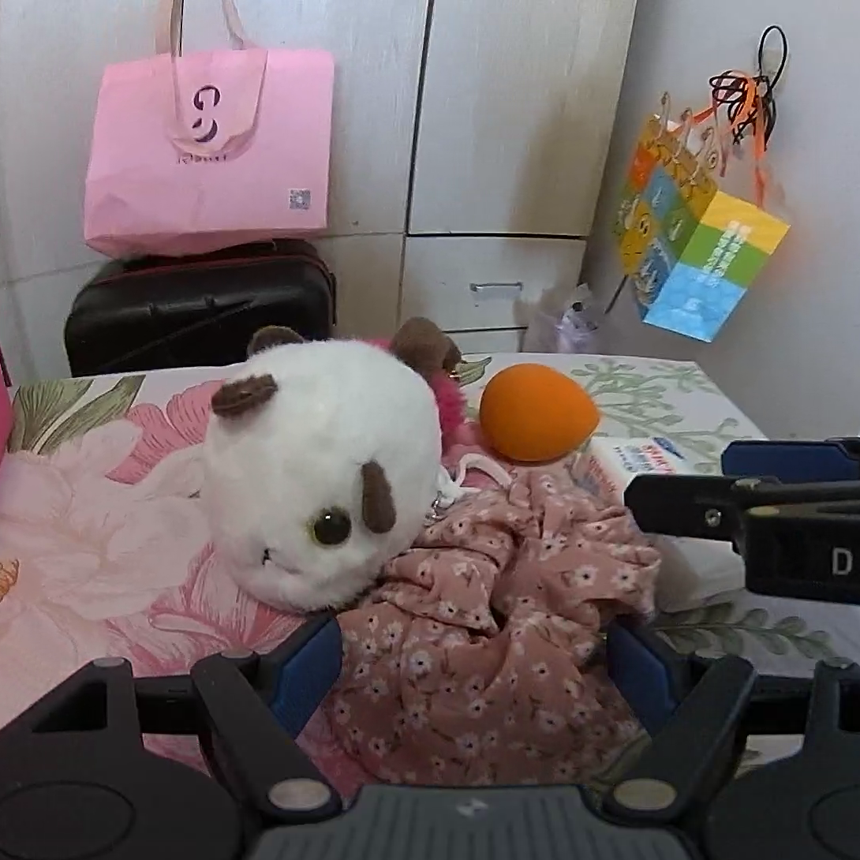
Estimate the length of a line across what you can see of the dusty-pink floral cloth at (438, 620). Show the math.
Physical size ≈ 6.8 cm
Edge pixels: (352, 610), (598, 640)
Size in the image = √((598 - 352)² + (640 - 610)²) = 248 px
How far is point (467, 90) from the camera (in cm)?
74.4
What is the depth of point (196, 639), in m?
0.161
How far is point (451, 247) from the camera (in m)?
0.929
